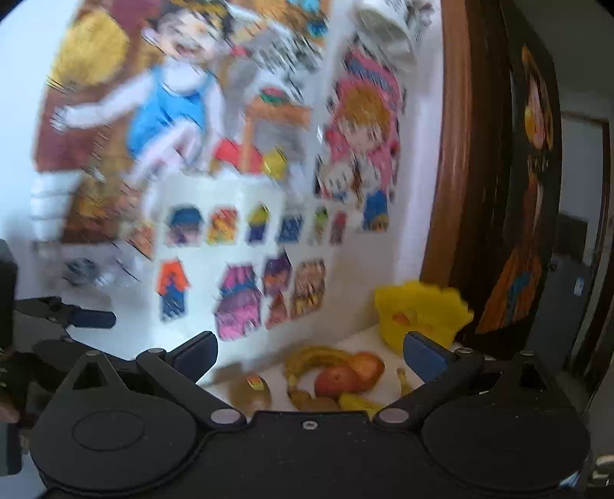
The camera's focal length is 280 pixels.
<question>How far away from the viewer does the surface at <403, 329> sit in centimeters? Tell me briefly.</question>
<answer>The camera is 50.9 cm from the surface at <403, 329>.</answer>
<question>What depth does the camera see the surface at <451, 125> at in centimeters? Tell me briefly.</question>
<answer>Roughly 56.9 cm from the viewpoint.</answer>
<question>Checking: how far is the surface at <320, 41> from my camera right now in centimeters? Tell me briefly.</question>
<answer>Maybe 36.3 cm.</answer>
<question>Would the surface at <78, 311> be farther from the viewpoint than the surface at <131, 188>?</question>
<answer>no</answer>
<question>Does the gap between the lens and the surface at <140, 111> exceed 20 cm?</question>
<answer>yes</answer>
